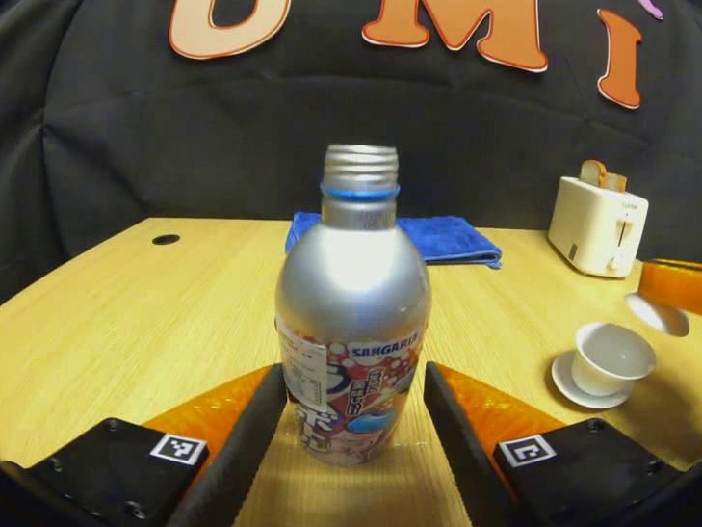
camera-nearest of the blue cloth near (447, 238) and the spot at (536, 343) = The spot at (536, 343)
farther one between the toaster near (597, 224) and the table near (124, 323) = The toaster
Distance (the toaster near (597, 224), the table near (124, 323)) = 621 mm
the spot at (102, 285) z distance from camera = 295 mm
